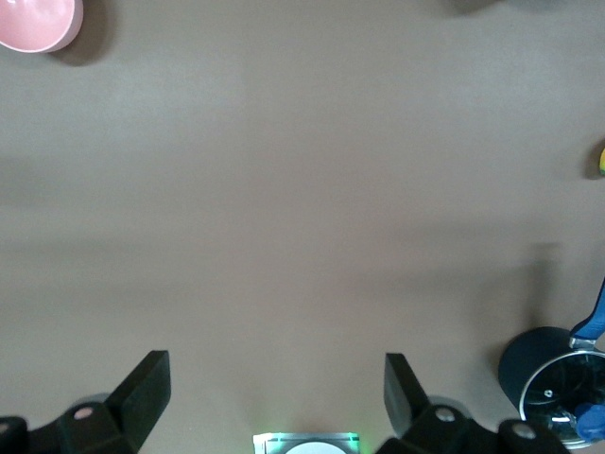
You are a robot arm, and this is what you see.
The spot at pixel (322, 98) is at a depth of 0.532 metres.
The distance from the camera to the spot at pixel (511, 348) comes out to 0.609 metres.
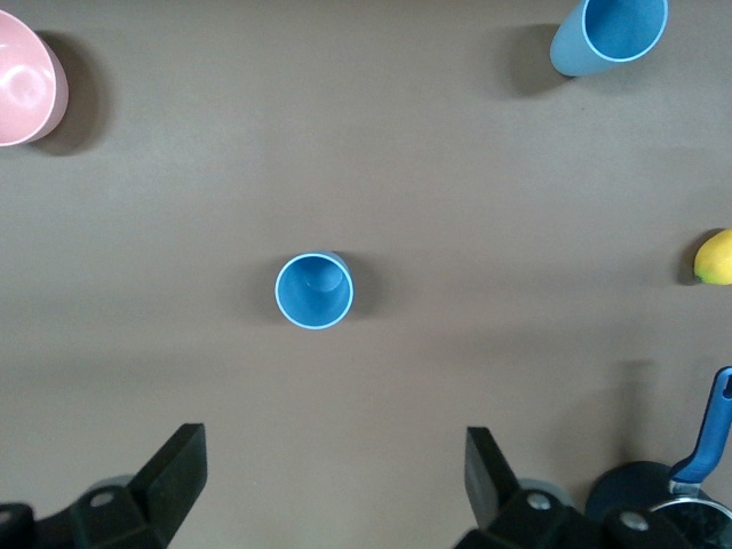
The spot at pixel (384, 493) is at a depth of 0.613 metres.
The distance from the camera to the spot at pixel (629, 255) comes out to 0.550 metres.
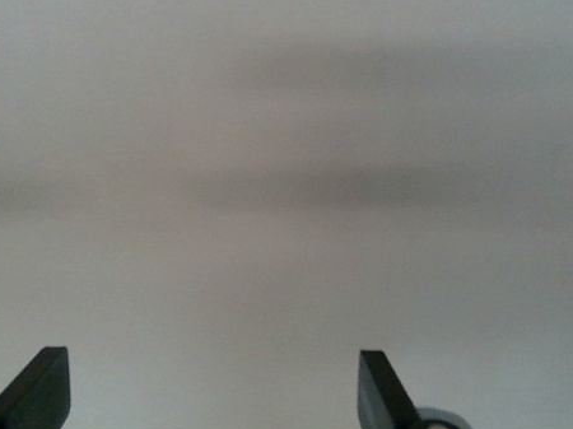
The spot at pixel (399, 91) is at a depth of 0.388 metres.
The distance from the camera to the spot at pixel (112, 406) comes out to 0.500 metres.
